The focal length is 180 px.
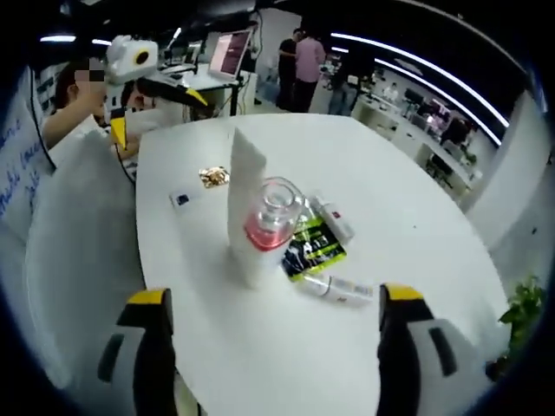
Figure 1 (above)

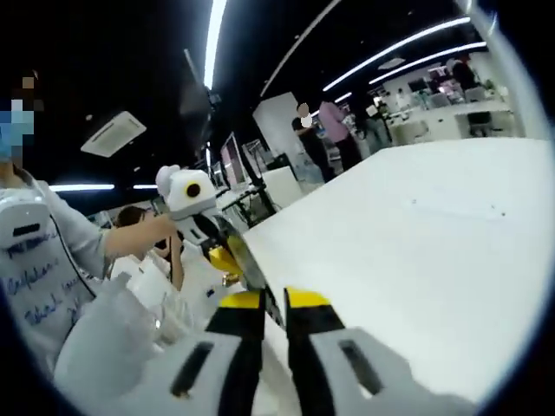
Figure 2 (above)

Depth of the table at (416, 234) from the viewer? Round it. 24 cm.
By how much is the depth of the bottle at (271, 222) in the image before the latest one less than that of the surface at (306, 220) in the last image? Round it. 38 cm.
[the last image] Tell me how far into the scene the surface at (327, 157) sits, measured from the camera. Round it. 313 cm.
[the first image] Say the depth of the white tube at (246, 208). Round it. 17 cm.
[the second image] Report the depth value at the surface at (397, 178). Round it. 48 cm.
